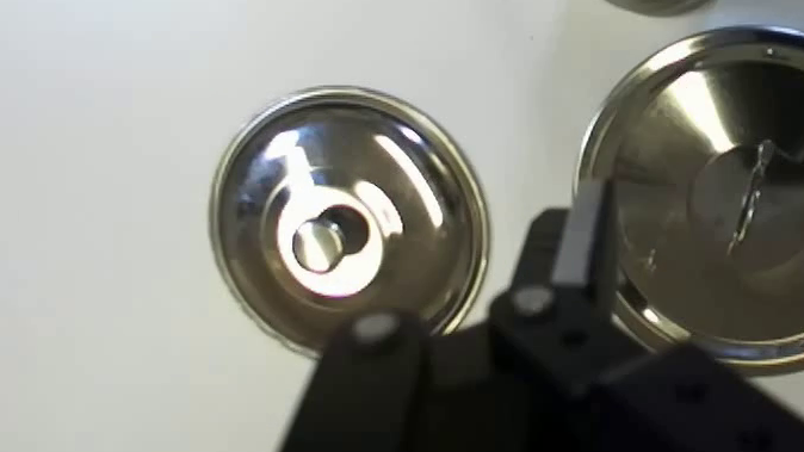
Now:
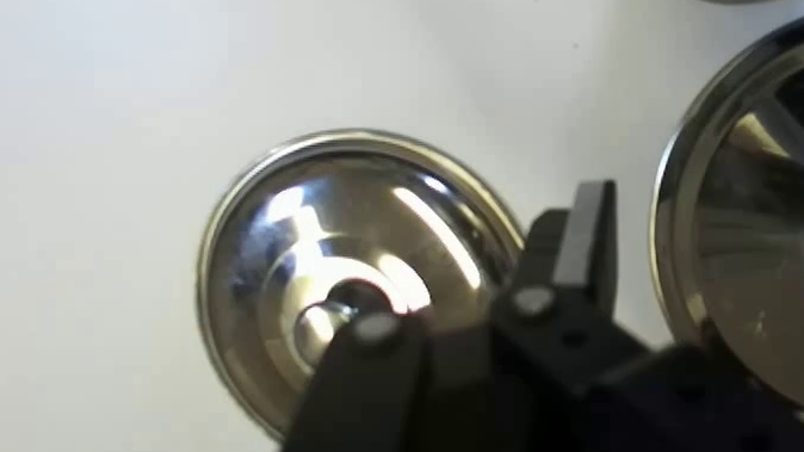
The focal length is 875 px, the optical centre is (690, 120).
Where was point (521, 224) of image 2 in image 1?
[478, 174]
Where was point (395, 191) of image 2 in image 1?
[377, 137]
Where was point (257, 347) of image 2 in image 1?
[257, 256]
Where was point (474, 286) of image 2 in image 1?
[436, 221]
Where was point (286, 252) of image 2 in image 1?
[286, 179]
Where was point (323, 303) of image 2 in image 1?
[315, 220]
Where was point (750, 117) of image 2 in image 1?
[656, 104]
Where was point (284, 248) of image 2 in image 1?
[285, 176]
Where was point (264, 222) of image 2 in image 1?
[270, 154]
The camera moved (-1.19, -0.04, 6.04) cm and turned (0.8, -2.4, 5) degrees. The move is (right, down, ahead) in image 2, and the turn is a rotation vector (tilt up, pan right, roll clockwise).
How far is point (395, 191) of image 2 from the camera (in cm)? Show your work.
In image 1: (377, 137)
Lens distortion: small
Without the rotation = (377, 137) rotated by (-0.8, 2.4, -5) degrees = (421, 174)
Shift in x = 421 - 395 = 26 px
Pixels from centre = 421 - 690 = -269 px
Depth = (focal length * move right - pixels from centre * move ahead) / shift = (875 * (-1.19) - (-269) * 6.04) / 26 = (-1041.25 - (-1624.76)) / 26 = 583.51 / 26 = 22.4 cm
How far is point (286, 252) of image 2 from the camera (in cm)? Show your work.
In image 1: (286, 179)
Lens distortion: small
Without the rotation = (286, 179) rotated by (-0.8, 2.4, -5) degrees = (336, 223)
Shift in x = 336 - 286 = 50 px
Pixels from centre = 336 - 690 = -354 px
Depth = (focal length * move right - pixels from centre * move ahead) / shift = (875 * (-1.19) - (-354) * 6.04) / 50 = (-1041.25 - (-2138.16)) / 50 = 1096.91 / 50 = 21.9 cm
